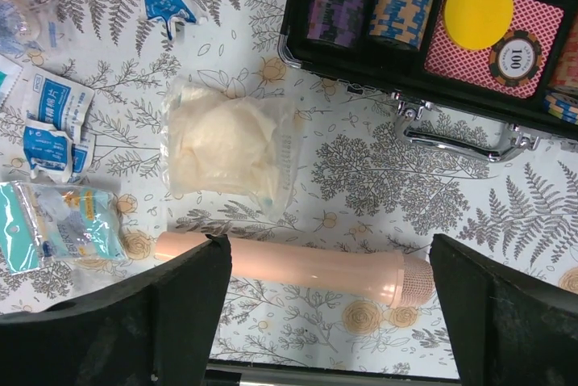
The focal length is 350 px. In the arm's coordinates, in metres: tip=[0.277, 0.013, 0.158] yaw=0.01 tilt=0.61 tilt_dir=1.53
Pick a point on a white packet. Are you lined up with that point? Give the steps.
White packet: pixel (56, 97)
Where the gripper would land if lowered vertically: (325, 171)
Error right in the picture ~ -0.208 m
Error up in the picture ~ 0.064 m
Picture right, in the arm's axes = (cos(yaw), sin(yaw)) = (cos(0.01), sin(0.01)) = (1.000, 0.010)
Picture up, in the arm's axes = (-sin(yaw), cos(yaw)) = (-0.010, 1.000)
Move = error right * picture right + error up * picture up = -0.208 * (1.000, 0.010) + 0.064 * (-0.010, 1.000) = (-0.209, 0.062) m
New position = tip + move = (0.277, 0.013) + (-0.209, 0.062) = (0.068, 0.075) m
Length of the move = sqrt((-0.209)**2 + 0.062**2) = 0.218 m
Lined up (within 0.02 m)? 0.218 >= 0.02, so no
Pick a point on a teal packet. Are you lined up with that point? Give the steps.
Teal packet: pixel (54, 221)
Where the gripper would land if lowered vertically: (325, 171)
Error right in the picture ~ -0.226 m
Error up in the picture ~ -0.035 m
Picture right, in the arm's axes = (cos(yaw), sin(yaw)) = (cos(0.01), sin(0.01)) = (1.000, 0.010)
Picture up, in the arm's axes = (-sin(yaw), cos(yaw)) = (-0.010, 1.000)
Move = error right * picture right + error up * picture up = -0.226 * (1.000, 0.010) + (-0.035) * (-0.010, 1.000) = (-0.226, -0.037) m
New position = tip + move = (0.277, 0.013) + (-0.226, -0.037) = (0.051, -0.024) m
Length of the move = sqrt((-0.226)**2 + (-0.037)**2) = 0.229 m
Lined up (within 0.02 m)? 0.229 >= 0.02, so no
